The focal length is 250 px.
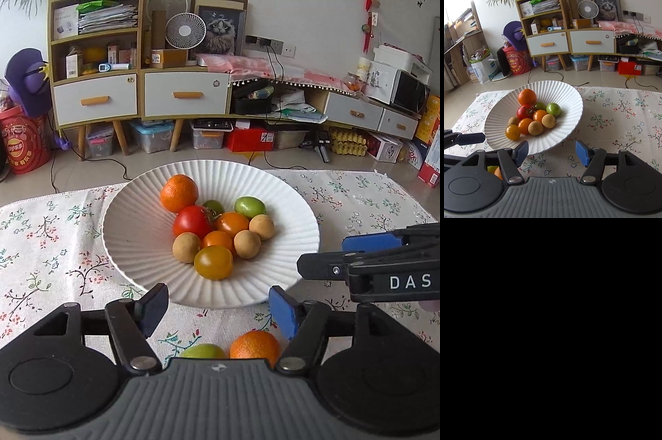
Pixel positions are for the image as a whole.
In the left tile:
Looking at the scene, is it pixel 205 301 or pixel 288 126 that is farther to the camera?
pixel 288 126

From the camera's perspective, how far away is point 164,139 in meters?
1.10

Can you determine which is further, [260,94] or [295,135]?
[295,135]

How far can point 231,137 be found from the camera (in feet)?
3.79

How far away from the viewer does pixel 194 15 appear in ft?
2.68

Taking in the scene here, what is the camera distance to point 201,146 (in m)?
1.17

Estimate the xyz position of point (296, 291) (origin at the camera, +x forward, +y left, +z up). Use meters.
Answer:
(0.223, -0.072, -0.067)

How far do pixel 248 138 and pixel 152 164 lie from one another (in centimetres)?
46.5

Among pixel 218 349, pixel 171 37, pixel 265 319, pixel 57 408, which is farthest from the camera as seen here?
pixel 171 37

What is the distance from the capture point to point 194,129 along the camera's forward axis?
1081 millimetres

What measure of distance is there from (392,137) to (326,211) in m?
1.60

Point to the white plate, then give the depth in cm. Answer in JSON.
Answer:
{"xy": [130, 236], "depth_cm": 22.3}

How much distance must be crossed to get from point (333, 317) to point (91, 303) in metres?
0.20

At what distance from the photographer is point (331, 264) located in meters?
0.13

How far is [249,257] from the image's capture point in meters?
0.22

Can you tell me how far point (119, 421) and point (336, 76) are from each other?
5.640 feet

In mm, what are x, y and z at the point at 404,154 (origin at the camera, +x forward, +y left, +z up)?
(1502, -1413, 520)

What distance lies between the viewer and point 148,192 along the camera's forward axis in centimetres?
27.1
